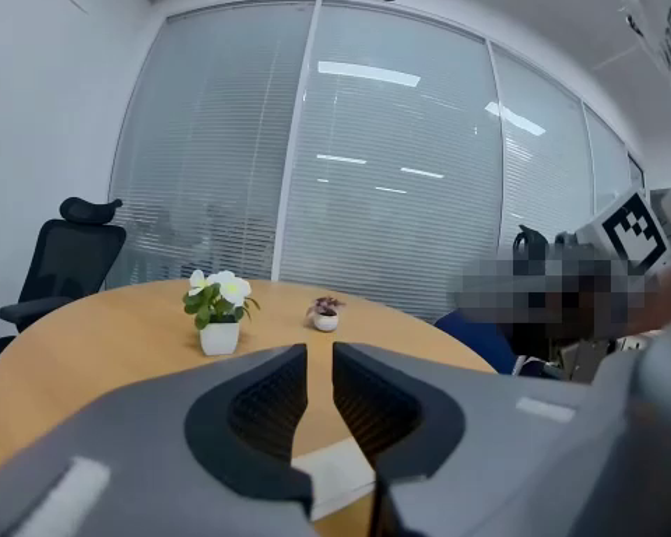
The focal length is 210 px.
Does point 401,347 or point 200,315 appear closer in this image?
point 200,315

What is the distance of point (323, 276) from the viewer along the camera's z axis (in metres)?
0.965

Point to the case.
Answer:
[336,474]

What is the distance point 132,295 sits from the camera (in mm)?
452

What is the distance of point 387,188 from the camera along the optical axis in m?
0.909

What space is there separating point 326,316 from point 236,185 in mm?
756

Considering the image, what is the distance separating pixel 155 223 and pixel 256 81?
0.913 meters

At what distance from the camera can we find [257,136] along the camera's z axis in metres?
0.833

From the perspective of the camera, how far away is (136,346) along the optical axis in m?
0.287

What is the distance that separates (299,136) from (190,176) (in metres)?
0.582

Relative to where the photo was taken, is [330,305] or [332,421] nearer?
[332,421]

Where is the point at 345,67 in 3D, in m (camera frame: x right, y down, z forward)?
(0.070, -0.999, 0.782)

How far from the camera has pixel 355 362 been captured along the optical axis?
98 millimetres

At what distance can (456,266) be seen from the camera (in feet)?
3.270

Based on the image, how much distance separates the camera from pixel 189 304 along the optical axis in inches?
11.60

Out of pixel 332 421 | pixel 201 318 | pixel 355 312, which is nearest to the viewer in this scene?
pixel 332 421

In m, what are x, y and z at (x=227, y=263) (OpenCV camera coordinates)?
(-0.517, -0.016, 0.934)

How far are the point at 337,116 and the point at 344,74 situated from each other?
0.254m
